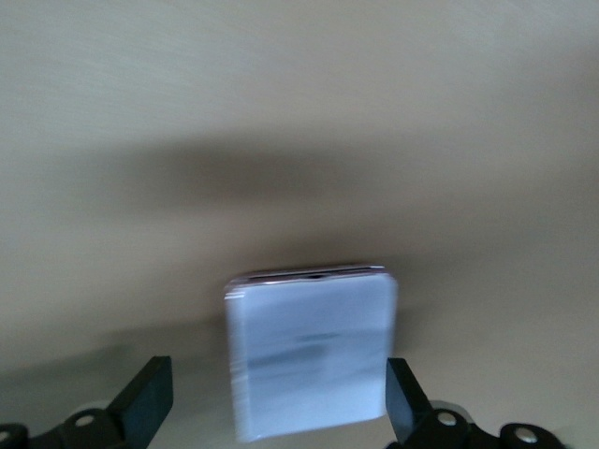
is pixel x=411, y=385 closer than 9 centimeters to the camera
No.
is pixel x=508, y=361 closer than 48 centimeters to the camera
Yes.
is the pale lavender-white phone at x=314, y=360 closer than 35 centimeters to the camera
Yes.
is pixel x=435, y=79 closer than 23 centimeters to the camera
Yes.
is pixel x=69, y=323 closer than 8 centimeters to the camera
No.
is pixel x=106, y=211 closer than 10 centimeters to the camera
No.
